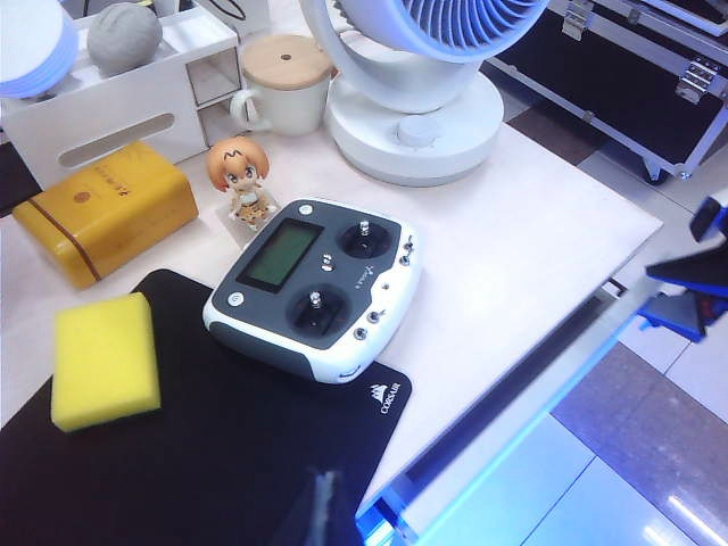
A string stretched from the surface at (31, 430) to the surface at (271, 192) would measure 0.311m.
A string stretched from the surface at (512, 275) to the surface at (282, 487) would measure 0.292m.
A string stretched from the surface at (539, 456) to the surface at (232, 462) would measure 0.971m.
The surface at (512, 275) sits 0.518m from the camera.
